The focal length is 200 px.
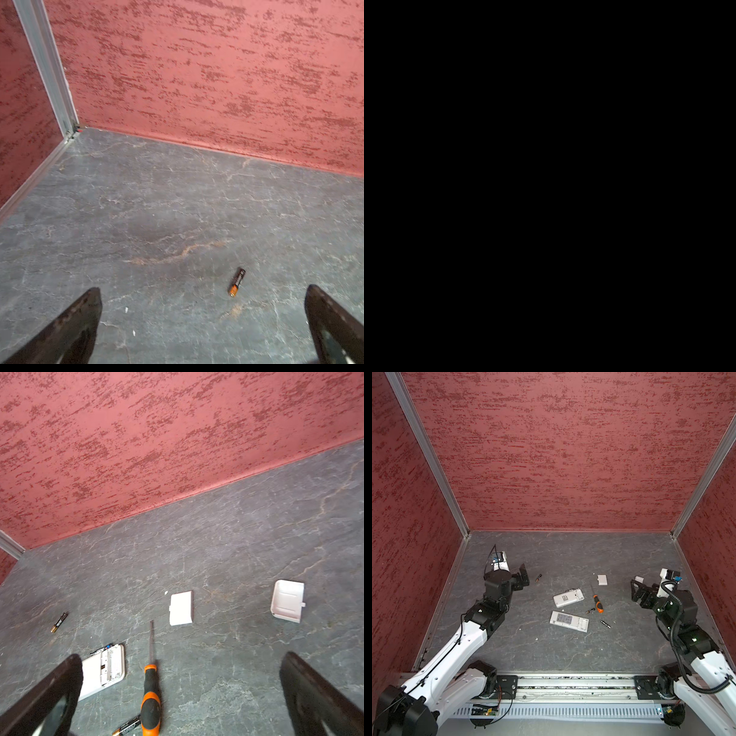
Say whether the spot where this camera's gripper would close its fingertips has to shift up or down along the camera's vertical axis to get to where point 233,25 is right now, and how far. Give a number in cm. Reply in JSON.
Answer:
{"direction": "up", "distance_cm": 32.6}

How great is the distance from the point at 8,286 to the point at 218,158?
43.6cm

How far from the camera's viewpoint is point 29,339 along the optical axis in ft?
0.889

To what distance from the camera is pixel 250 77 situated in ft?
1.406

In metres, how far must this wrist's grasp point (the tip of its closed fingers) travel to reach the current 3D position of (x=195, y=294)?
0.241

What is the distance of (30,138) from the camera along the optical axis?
0.487 metres

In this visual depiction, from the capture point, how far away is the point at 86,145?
20.23 inches

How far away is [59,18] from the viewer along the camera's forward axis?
0.433 meters

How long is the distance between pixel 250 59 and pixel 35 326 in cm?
53.4

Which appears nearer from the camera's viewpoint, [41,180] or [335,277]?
[335,277]

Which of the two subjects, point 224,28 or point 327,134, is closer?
point 224,28

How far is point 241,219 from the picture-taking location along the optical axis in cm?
40.2

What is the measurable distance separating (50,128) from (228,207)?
18.42 inches

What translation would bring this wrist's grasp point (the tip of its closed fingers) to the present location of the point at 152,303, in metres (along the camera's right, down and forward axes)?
(-0.049, 0.112, 0.206)

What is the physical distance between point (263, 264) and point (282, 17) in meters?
0.414

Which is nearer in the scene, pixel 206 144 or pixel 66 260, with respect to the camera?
pixel 66 260

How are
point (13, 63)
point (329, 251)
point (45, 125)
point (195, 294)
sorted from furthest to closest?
point (45, 125), point (13, 63), point (329, 251), point (195, 294)

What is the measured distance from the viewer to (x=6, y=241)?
35.0 centimetres

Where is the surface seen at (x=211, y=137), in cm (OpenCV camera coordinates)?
(8.3, -11.4, 55.1)

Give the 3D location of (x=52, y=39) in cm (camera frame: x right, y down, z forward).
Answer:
(-26.7, -28.0, 45.8)

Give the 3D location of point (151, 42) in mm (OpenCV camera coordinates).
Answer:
(-61, -266, 426)

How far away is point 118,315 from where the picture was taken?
0.949 ft

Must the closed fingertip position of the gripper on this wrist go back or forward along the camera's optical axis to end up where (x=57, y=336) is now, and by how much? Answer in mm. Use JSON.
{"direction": "back", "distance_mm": 21}

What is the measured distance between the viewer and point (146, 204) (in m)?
0.413

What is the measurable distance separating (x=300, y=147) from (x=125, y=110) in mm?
472

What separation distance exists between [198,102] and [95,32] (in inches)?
9.79

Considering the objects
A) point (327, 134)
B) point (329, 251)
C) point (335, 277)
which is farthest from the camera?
point (327, 134)
